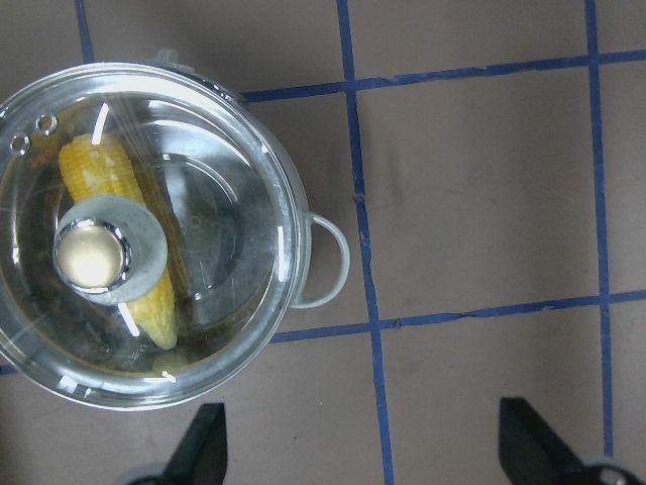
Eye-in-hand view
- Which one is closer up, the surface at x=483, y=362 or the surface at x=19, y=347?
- The surface at x=19, y=347.
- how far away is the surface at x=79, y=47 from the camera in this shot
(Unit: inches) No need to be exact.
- 18 inches.
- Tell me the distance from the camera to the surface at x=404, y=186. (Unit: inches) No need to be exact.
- 19 inches.
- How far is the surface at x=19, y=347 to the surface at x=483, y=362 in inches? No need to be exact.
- 17 inches.
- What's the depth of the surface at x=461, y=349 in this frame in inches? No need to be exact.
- 19 inches.
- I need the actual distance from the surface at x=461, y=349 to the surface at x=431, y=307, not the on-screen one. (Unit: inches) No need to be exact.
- 2 inches.
